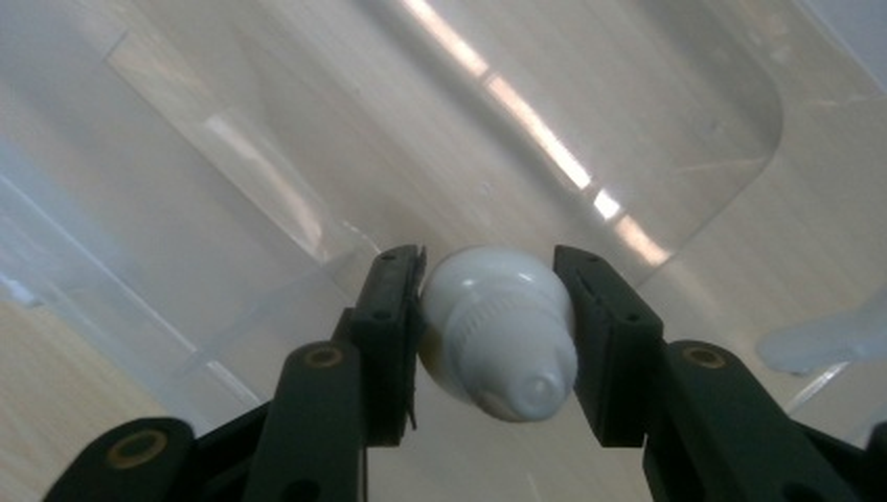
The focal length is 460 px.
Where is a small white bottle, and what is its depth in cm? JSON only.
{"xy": [496, 350], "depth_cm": 7.2}
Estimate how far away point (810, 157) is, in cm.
17.9
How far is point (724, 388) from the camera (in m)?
0.062
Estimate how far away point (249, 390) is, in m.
0.195
